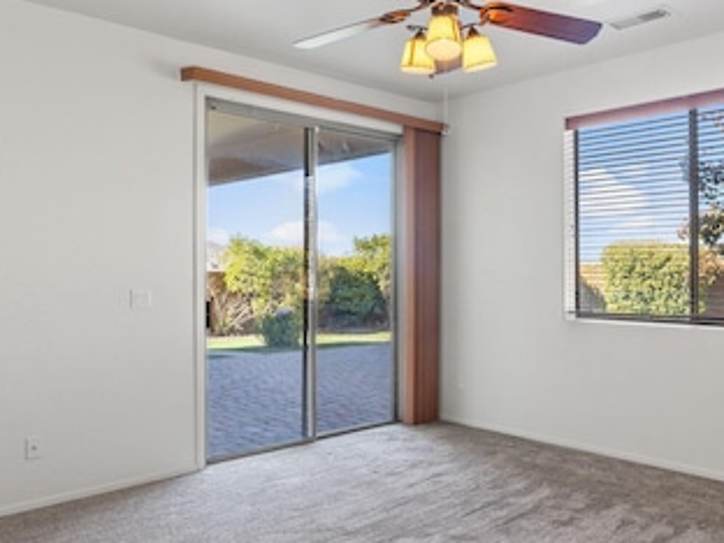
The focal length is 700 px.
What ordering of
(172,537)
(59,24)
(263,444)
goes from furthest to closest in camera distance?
(263,444)
(59,24)
(172,537)

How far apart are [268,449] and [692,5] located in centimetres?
377

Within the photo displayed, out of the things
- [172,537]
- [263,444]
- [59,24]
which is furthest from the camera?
[263,444]

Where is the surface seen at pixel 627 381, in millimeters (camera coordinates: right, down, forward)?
(1757, 725, 4434)

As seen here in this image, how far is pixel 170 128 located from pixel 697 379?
354 centimetres

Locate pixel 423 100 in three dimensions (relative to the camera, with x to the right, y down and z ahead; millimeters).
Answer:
(529, -1390, 5742)

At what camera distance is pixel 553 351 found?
4885mm

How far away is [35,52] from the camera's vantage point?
13.0ft

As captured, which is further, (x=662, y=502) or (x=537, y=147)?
(x=537, y=147)

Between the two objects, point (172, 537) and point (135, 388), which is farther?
point (135, 388)

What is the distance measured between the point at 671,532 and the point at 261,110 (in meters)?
3.57

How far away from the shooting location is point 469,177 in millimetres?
5524

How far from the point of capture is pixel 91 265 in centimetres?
415

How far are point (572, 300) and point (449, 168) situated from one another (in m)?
1.55

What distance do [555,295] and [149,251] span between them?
269 cm

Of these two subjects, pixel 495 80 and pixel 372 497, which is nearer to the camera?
pixel 372 497

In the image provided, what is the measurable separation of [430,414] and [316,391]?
1061 millimetres

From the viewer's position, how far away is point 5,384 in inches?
152

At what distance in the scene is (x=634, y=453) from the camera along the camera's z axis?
438cm

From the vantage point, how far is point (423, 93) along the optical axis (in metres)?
5.56

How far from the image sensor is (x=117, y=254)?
4244mm

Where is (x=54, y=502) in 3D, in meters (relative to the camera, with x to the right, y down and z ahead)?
(-1.62, 1.24, 4.00)

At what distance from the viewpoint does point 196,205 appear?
179 inches
